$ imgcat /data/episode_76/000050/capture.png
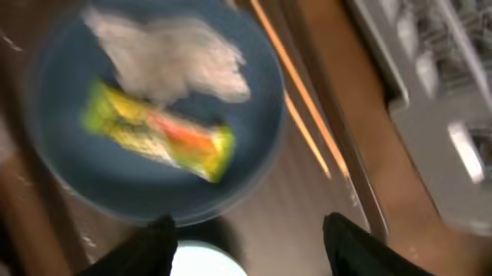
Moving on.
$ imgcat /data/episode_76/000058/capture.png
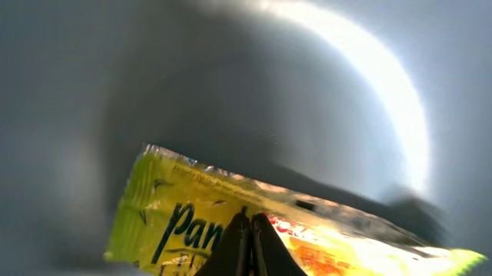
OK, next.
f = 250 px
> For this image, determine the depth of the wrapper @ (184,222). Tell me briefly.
100 mm from the camera.
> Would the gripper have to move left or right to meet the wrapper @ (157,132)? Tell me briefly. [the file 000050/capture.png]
Left, no doubt.
